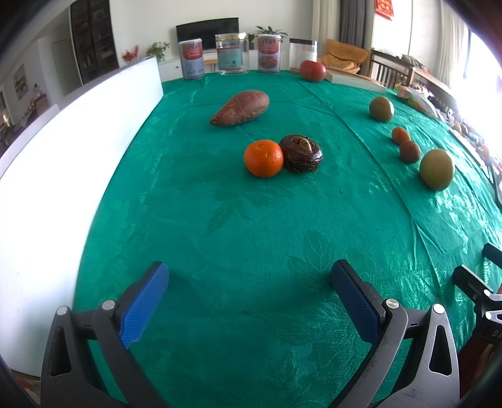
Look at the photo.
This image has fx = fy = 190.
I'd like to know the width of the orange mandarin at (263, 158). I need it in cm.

Best guess: 3.2 cm.

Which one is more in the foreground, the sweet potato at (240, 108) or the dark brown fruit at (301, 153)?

Looks like the dark brown fruit.

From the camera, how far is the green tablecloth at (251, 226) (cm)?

The depth is 13.4 cm.

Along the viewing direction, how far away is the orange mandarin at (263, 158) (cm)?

15.1 cm.

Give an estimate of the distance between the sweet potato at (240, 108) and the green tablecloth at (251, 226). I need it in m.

It's about 0.151 m.

